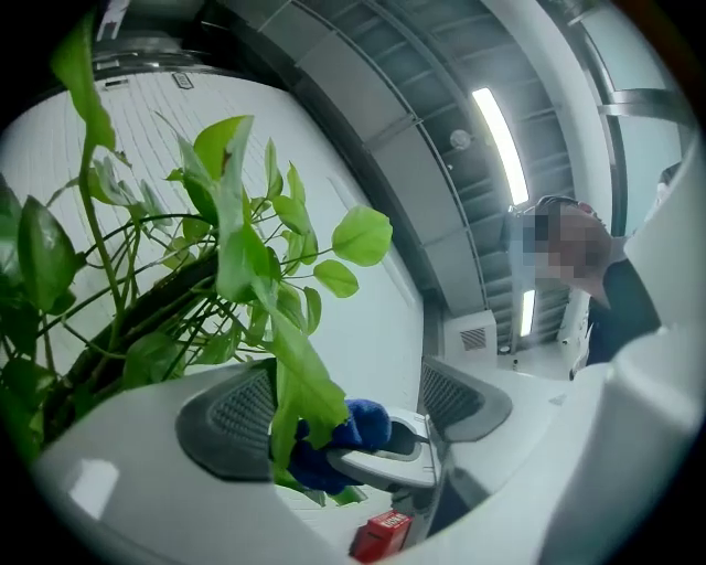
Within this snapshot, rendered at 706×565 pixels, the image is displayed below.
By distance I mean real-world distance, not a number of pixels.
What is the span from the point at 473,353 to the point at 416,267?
1933mm

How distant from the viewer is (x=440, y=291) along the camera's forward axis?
7.834 feet

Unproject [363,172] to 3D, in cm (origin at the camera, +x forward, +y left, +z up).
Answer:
(189.5, -12.7, 133.0)

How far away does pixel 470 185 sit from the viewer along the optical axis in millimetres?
1601

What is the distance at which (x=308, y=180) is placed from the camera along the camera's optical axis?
3.750ft

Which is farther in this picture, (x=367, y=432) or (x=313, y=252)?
(x=313, y=252)

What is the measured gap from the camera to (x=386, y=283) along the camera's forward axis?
1.71 metres

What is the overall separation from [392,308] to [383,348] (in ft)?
1.49

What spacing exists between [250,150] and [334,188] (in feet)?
2.59

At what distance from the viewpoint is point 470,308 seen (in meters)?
2.26

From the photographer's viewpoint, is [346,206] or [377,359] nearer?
[377,359]

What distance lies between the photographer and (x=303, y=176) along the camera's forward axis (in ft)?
3.66

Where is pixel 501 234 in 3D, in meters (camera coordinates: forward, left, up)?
(1.797, -2.014, 0.597)

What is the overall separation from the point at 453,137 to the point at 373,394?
228.3cm

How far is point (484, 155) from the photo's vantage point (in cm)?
132.3

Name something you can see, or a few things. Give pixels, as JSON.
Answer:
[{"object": "drooping leaf", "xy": [297, 375]}]

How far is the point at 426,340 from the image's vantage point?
6.763 ft

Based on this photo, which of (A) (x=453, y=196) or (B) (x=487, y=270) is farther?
(B) (x=487, y=270)
